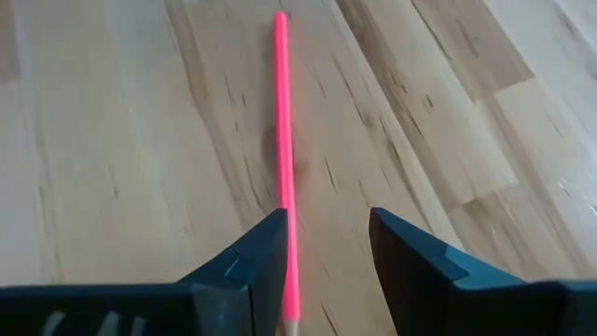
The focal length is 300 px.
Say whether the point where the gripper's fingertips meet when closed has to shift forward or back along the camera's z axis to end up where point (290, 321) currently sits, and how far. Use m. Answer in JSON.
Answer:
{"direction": "forward", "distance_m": 0.021}

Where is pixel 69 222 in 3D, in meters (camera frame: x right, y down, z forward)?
(-0.110, 0.025, 0.140)

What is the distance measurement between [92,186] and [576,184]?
0.240 metres

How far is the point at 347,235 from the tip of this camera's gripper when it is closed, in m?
0.036

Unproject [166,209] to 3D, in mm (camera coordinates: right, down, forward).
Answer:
(-65, 19, 143)

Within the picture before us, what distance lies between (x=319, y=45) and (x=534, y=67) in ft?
0.407

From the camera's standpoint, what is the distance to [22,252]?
0.135 metres

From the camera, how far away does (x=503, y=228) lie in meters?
0.145

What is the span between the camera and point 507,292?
0.044m

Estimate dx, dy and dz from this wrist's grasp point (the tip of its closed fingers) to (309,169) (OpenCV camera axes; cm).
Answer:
(-0.8, -1.8, 4.2)

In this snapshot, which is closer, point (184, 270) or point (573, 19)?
point (184, 270)

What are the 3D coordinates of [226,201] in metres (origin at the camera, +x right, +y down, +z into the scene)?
(-0.037, 0.015, 0.145)

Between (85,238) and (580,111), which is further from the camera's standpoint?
(580,111)

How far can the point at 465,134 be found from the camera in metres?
0.159

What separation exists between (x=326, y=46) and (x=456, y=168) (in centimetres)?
9.7

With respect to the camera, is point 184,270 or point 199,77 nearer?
point 184,270

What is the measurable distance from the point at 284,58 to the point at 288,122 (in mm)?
40

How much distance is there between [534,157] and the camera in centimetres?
15.6

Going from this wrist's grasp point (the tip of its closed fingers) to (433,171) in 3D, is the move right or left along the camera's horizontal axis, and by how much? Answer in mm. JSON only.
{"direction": "right", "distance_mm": 54}

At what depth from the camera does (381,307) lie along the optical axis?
0.133 metres

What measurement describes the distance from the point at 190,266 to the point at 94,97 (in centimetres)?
10.5

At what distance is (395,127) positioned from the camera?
6.26 inches

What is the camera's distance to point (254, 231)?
0.277ft

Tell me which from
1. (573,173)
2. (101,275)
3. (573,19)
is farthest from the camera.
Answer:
(573,19)

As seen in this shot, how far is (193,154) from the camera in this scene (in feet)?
0.498

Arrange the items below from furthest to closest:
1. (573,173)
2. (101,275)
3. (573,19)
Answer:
(573,19), (573,173), (101,275)

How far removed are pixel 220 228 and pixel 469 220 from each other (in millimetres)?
119
